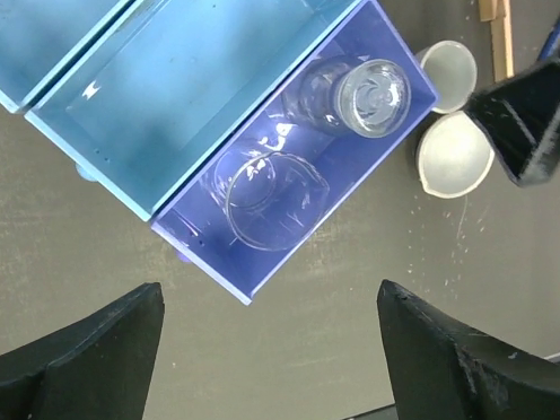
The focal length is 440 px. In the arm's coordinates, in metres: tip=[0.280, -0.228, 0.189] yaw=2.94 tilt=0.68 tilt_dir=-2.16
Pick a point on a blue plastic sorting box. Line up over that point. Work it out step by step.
Blue plastic sorting box: pixel (212, 36)
Spot straight below the gripper: (200, 207)
Offset right in the picture ≈ 0.012 m
Offset up in the picture ≈ 0.111 m
Picture right, in the arm's axes = (cos(yaw), sin(yaw)) = (cos(2.94), sin(2.94)) = (-0.980, 0.200)
Picture up, in the arm's axes = (-sin(yaw), cos(yaw)) = (-0.200, -0.980)
Move = offset right · picture right + offset up · picture up = 0.012 · (-0.980, 0.200) + 0.111 · (-0.200, -0.980) = (-0.034, -0.106) m
Goal = tip + move = (0.280, -0.228) + (-0.034, -0.106) = (0.246, -0.334) m
Distance to move = √((-0.034)² + (-0.106)²) = 0.111 m
Lined up already (within 0.02 m)? 0.111 ≥ 0.02, so no
